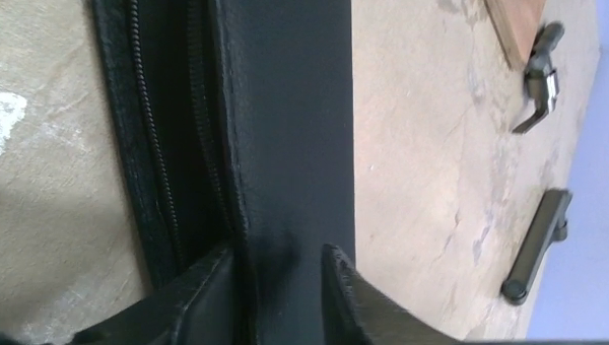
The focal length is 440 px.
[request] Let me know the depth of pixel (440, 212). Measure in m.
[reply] 0.345 m
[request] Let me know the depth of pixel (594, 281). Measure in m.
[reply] 0.680 m
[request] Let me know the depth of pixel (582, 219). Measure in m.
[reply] 0.720 m
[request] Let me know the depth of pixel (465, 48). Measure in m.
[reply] 0.330 m
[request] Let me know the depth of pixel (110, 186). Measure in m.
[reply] 0.140 m
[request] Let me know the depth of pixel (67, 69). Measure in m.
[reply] 0.125 m
